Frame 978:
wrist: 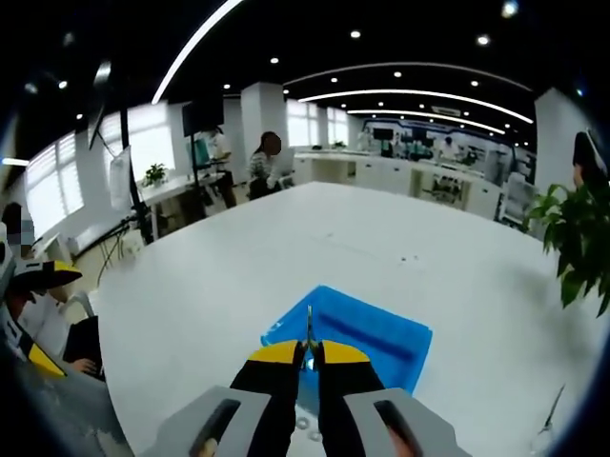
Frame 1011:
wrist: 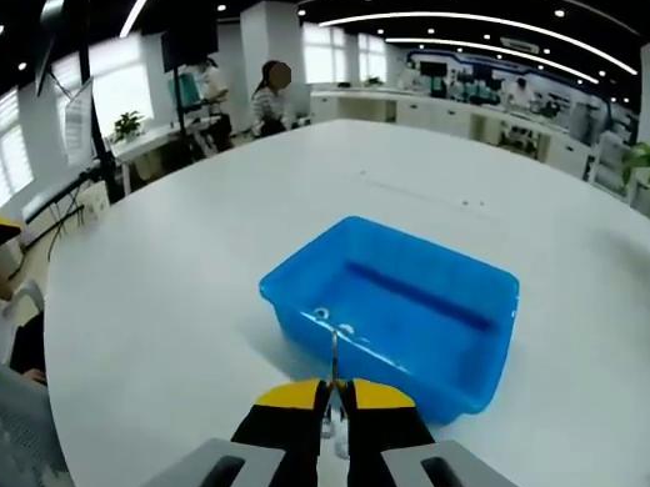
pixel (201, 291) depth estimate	0.252 meters.
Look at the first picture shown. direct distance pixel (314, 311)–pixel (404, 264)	0.238 meters.
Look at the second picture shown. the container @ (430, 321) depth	0.204 meters.
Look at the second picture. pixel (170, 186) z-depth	0.539 meters.
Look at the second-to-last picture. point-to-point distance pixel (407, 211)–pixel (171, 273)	0.777 meters.
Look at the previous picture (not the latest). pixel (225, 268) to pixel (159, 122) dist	4.328 meters.
